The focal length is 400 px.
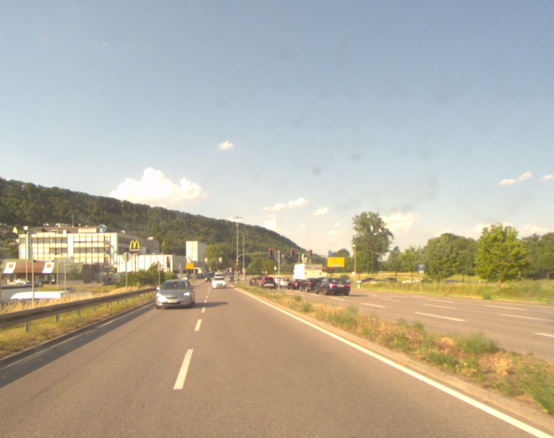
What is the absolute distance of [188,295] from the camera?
61.8ft

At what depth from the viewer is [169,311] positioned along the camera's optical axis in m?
18.4

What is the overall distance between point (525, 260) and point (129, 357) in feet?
174

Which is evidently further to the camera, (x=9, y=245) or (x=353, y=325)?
(x=9, y=245)

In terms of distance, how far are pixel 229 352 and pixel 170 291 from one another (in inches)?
472

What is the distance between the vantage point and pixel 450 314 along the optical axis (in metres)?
17.5

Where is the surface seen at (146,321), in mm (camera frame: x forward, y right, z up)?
(14206, -5027, -3898)

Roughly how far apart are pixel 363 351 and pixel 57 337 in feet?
25.6

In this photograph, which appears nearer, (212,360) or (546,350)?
(212,360)

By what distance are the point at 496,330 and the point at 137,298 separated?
819 inches

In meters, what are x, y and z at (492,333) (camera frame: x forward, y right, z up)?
(11.37, 5.85, -3.22)

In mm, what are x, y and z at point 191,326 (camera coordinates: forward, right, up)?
(12465, -2884, -3556)

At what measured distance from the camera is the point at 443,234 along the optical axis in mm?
68615

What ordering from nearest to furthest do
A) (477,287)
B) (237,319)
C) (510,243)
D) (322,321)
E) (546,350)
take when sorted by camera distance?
(546,350) → (322,321) → (237,319) → (477,287) → (510,243)

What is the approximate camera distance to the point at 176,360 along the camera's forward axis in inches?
289

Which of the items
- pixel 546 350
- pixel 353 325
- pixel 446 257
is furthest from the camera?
pixel 446 257

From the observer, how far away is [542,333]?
38.1ft

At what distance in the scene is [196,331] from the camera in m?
11.3

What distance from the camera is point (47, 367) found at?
6.77m

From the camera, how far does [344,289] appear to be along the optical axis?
3084 centimetres

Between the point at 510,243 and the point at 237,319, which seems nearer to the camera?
the point at 237,319

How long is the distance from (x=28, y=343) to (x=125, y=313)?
27.0 ft

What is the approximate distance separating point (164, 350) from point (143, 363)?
1370mm
